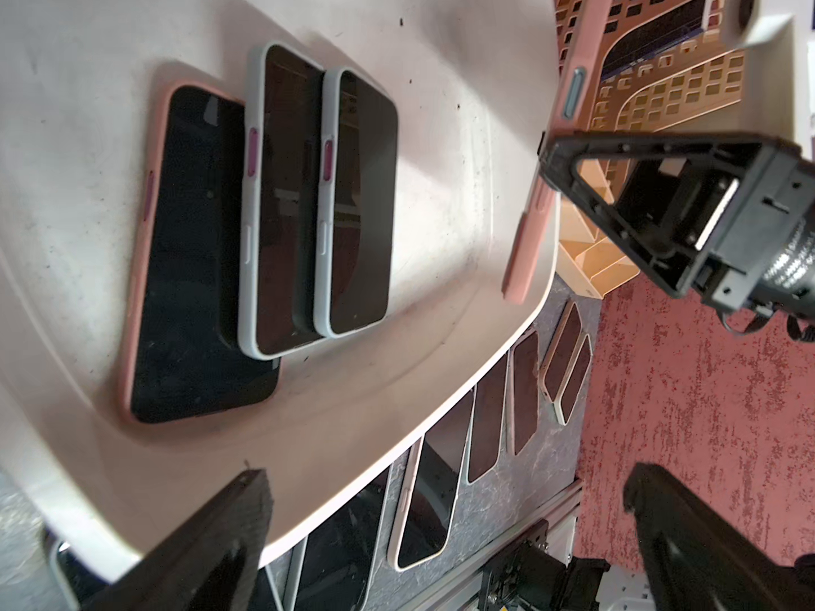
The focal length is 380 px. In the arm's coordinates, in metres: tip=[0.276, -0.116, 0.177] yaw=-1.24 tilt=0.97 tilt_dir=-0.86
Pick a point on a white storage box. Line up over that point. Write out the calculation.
White storage box: at (90, 52)
Going straight down, the gripper lands at: (200, 350)
Error right in the picture ~ -0.025 m
Error up in the picture ~ 0.123 m
Picture right, in the arm's axes = (cos(yaw), sin(yaw)) = (cos(-1.24), sin(-1.24)) = (0.325, -0.946)
Picture up, in the arm's axes = (-sin(yaw), cos(yaw)) = (0.946, 0.325)
Move = error right * picture right + error up * picture up = -0.025 * (0.325, -0.946) + 0.123 * (0.946, 0.325) = (0.108, 0.064) m
New position = tip + move = (0.276, -0.116) + (0.108, 0.064) = (0.384, -0.052) m
Length of the move = sqrt(0.108**2 + 0.064**2) = 0.126 m
Lined up already (within 0.02 m)? 0.126 >= 0.02, so no
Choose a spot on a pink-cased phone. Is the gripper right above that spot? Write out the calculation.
Pink-cased phone: at (594, 23)
Going straight down, the gripper lands at: (200, 350)
Error right in the picture ~ 0.118 m
Error up in the picture ~ 0.139 m
Picture right, in the arm's axes = (cos(yaw), sin(yaw)) = (cos(-1.24), sin(-1.24)) = (0.325, -0.946)
Picture up, in the arm's axes = (-sin(yaw), cos(yaw)) = (0.946, 0.325)
Move = error right * picture right + error up * picture up = 0.118 * (0.325, -0.946) + 0.139 * (0.946, 0.325) = (0.170, -0.066) m
New position = tip + move = (0.276, -0.116) + (0.170, -0.066) = (0.446, -0.182) m
Length of the move = sqrt(0.170**2 + (-0.066)**2) = 0.182 m
Lined up (within 0.02 m)? 0.182 >= 0.02, so no
